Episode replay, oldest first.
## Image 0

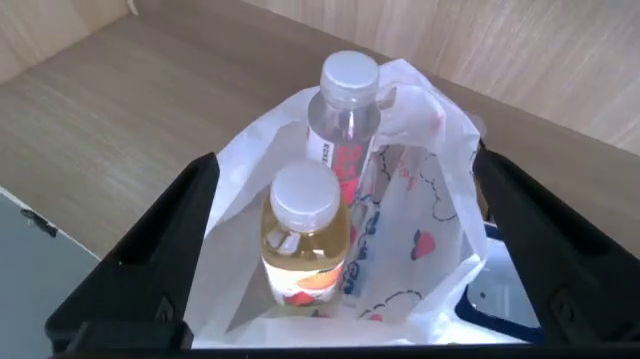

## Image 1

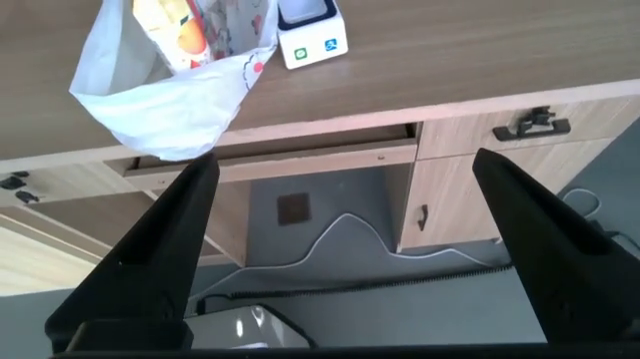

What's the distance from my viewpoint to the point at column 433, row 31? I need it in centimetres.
46.3 centimetres
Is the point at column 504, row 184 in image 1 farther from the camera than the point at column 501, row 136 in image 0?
nope
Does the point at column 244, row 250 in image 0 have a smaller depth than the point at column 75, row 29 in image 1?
yep
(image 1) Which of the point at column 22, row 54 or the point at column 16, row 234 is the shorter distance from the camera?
the point at column 22, row 54
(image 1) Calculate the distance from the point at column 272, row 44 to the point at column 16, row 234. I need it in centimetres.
68.0 centimetres
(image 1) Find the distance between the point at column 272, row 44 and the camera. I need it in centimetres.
42.9 centimetres
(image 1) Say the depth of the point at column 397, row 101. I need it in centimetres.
40.4 centimetres
